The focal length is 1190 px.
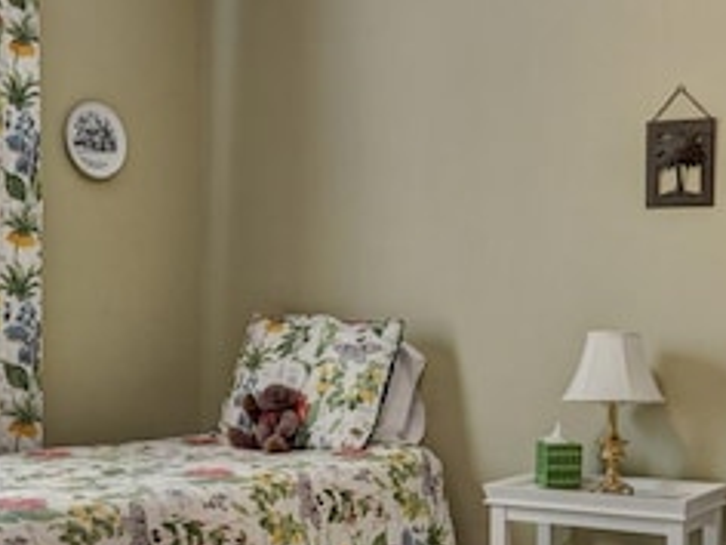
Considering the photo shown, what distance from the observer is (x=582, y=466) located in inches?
131

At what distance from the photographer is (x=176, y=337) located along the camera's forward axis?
421 cm

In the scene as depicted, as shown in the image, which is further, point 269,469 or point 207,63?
point 207,63

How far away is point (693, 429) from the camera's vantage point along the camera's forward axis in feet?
10.7

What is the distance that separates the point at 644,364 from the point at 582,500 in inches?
17.0

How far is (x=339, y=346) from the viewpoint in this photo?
3.71m

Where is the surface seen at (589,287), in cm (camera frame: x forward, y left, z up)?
(345, -67, -5)

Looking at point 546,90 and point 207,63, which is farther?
point 207,63

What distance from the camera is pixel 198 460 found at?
10.7ft

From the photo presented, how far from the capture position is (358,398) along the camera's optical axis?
3572mm

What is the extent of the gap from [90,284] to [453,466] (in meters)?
1.30

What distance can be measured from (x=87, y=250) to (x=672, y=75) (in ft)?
6.26

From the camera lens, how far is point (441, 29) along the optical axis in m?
3.77

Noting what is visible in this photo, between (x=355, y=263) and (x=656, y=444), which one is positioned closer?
(x=656, y=444)

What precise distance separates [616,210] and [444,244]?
591 mm

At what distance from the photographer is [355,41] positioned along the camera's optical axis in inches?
156

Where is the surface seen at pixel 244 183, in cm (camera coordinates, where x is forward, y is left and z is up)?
(421, 41, 31)

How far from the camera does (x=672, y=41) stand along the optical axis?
3.33 m

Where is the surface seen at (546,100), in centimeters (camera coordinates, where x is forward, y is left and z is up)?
(355, -55, 52)

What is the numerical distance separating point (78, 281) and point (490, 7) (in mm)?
1559

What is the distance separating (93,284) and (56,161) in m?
0.41
